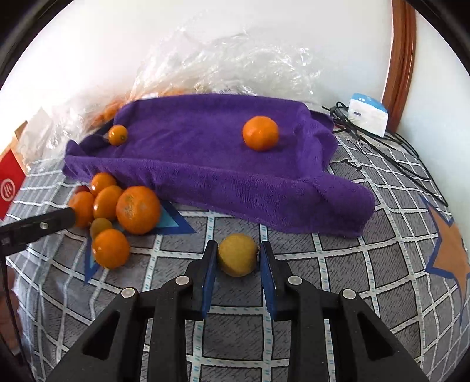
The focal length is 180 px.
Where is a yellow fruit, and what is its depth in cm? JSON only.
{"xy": [237, 249], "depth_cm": 10.4}
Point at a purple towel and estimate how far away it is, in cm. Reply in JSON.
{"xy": [185, 149], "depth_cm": 21.2}
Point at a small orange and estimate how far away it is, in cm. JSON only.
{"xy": [260, 133], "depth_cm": 18.4}
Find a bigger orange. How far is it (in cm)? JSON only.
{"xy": [137, 208], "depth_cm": 12.4}
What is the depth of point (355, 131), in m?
0.251
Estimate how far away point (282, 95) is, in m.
0.328
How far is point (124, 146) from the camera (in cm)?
22.4
